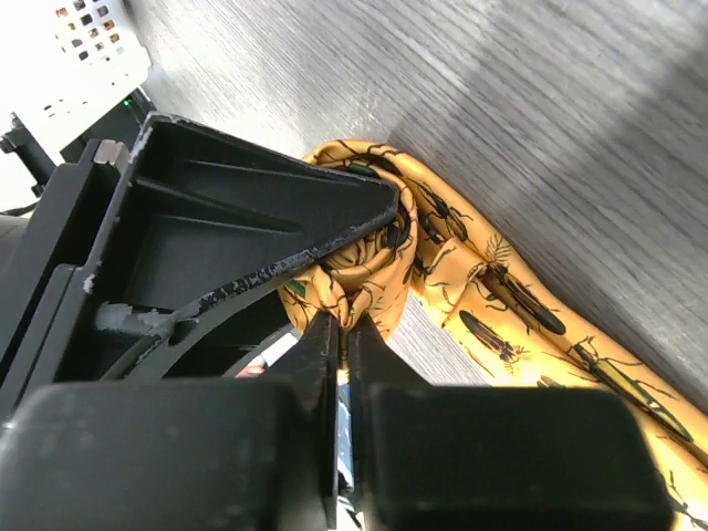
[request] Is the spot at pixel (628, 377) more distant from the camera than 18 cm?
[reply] no
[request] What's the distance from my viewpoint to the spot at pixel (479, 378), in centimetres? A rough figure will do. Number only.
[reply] 18
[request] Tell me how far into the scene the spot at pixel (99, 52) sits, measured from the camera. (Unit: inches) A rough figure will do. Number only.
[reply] 13
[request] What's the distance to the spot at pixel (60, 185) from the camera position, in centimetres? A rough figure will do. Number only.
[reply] 12
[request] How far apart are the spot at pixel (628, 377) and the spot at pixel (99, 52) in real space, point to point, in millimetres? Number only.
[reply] 390
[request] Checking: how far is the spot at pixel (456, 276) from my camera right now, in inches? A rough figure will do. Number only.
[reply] 5
